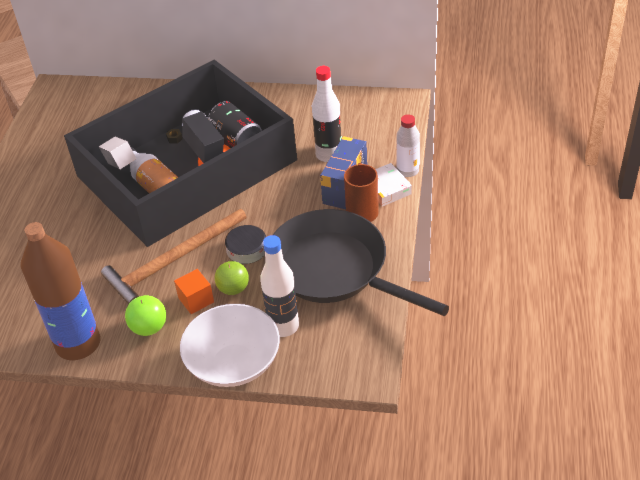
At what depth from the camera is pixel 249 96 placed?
7.223 feet

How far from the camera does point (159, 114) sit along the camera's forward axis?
225.0 centimetres

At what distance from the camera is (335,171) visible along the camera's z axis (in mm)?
2041

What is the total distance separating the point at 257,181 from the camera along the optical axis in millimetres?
2152

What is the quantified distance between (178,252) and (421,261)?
0.99 m

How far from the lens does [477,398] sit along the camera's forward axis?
2.56 meters

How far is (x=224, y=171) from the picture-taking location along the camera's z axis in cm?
206.5

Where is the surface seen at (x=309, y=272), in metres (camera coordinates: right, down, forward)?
(-0.021, 0.065, 1.958)

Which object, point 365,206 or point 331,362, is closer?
point 331,362

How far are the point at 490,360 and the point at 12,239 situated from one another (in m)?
1.29

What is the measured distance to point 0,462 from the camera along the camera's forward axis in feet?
8.26

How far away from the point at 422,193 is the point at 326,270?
2.357ft

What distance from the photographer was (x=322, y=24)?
89.02 inches

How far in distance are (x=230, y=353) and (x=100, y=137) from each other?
0.65 m

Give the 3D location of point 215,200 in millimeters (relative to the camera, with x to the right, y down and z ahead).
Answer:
(-224, -85, 2097)

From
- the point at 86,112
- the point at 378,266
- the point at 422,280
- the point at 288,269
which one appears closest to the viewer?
the point at 288,269

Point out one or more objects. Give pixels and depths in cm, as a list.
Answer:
- mug (362, 191): 198.1 cm

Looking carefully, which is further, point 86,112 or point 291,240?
point 86,112
